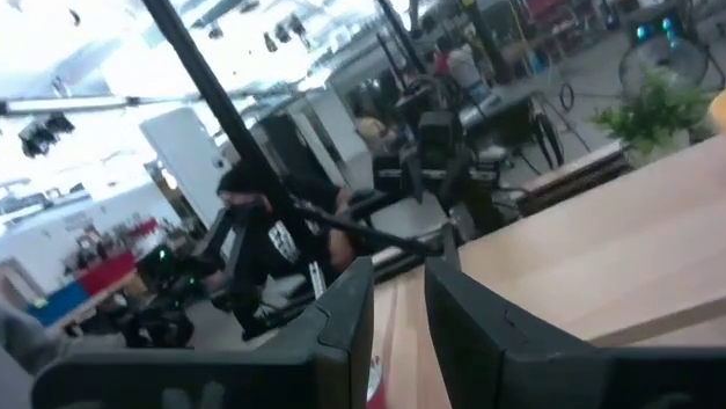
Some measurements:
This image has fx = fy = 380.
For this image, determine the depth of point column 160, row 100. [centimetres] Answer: 367.3 cm
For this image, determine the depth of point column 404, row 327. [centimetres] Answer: 61.7 cm
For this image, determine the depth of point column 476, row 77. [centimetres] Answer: 151.5 cm
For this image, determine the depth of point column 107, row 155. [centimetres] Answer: 366.7 cm
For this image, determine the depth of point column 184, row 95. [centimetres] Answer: 375.7 cm
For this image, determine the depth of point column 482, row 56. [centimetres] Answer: 149.5 cm
